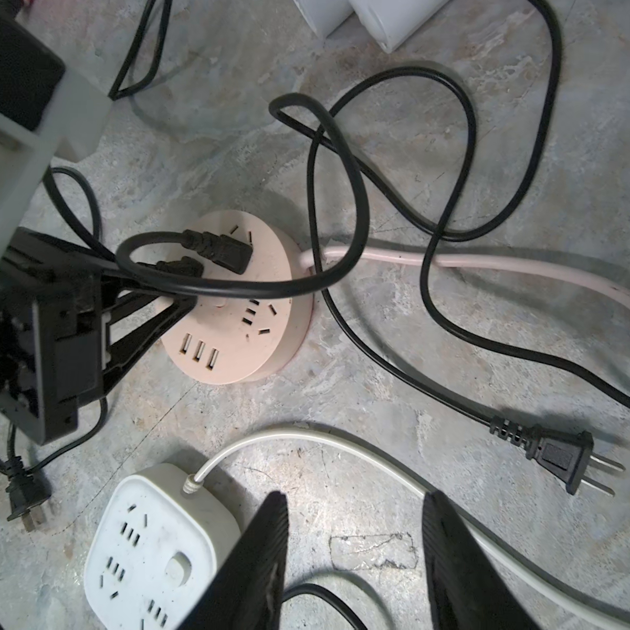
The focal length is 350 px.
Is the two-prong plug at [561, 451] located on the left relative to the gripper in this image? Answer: No.
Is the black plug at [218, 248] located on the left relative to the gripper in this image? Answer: Yes.
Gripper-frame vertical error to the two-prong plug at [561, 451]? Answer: Down 4.9 cm.
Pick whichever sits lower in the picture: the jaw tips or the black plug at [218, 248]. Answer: The jaw tips.
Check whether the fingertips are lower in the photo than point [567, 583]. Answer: No.
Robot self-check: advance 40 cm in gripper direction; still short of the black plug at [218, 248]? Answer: No.
